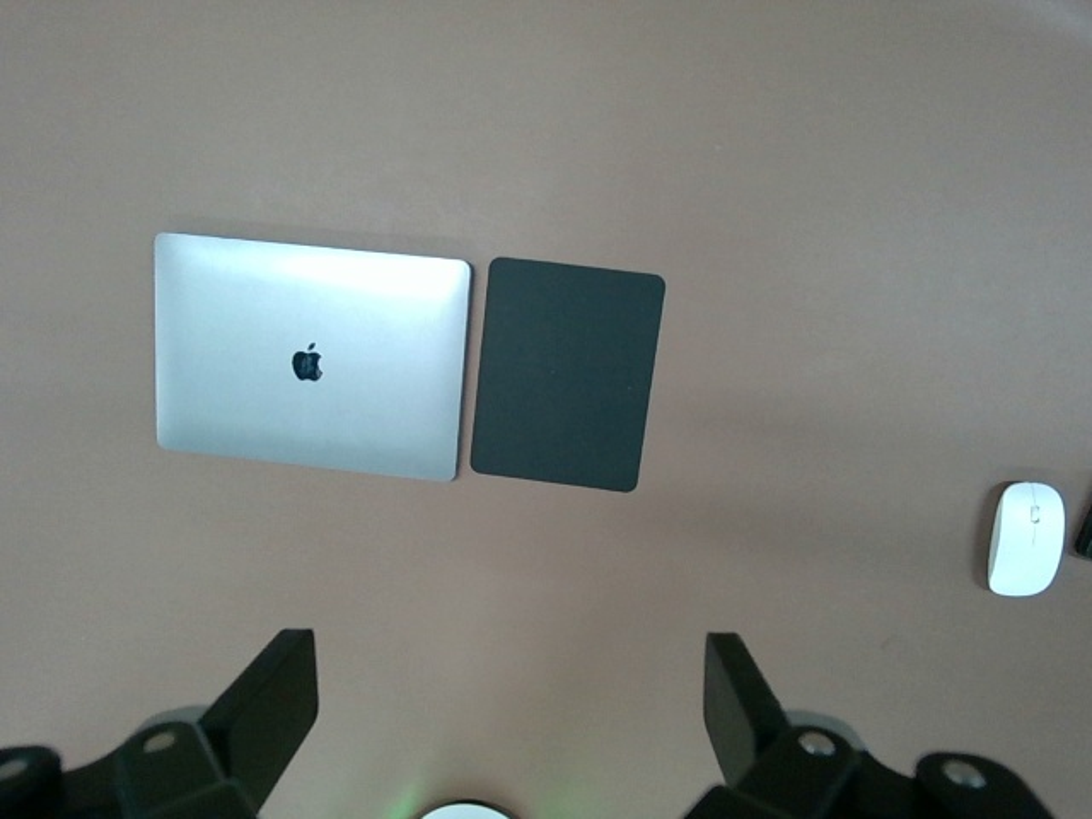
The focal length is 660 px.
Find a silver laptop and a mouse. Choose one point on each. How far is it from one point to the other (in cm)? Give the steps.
Silver laptop: pixel (316, 357), depth ≈ 63.1 cm
Mouse: pixel (1029, 524), depth ≈ 60.5 cm
Difference across the image ≈ 68.4 cm
Depth difference = 63.1 − 60.5 = 2.6 cm
Straight-line distance = √(difference across the image² + depth difference²) = √(68.4² + 2.6²) = 68.4 cm
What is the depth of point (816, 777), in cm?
9.6
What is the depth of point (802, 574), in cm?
65.0
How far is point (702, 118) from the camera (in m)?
0.583
